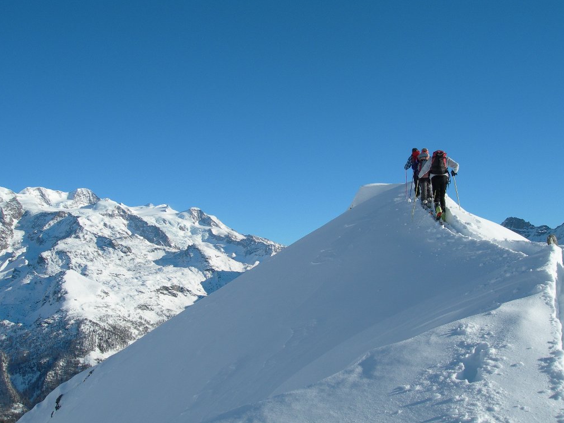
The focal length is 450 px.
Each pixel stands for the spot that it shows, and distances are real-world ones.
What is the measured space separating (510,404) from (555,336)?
6.62 feet

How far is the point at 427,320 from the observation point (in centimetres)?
863

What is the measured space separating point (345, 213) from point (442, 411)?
62.4 ft

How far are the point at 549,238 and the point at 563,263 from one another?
10.2 feet

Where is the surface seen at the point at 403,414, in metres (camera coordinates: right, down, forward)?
(1.47, 2.47, 5.44)

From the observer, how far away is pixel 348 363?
7.77m

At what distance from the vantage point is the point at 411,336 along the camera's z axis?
7.76 m

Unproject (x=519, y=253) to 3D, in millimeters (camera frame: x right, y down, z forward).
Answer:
(5945, 1038, 11177)

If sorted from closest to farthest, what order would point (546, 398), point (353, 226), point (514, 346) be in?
point (546, 398) → point (514, 346) → point (353, 226)

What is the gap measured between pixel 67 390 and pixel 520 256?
28421 mm

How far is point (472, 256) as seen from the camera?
39.7ft

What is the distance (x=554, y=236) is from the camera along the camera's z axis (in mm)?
12302

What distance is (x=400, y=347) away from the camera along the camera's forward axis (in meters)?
7.02

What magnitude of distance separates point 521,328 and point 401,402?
2551mm

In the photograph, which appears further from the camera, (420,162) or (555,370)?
(420,162)

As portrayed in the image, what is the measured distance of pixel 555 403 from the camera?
5230 mm

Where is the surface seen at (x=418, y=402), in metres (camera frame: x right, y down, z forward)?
(1.71, 2.39, 5.60)

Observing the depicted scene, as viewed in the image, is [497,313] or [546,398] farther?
[497,313]

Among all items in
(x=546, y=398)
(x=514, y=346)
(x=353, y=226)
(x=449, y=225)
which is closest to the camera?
(x=546, y=398)

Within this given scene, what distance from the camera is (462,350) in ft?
21.5

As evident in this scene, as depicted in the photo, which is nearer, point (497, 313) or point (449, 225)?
point (497, 313)

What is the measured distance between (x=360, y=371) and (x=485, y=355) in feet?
5.80

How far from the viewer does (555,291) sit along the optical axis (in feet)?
27.8
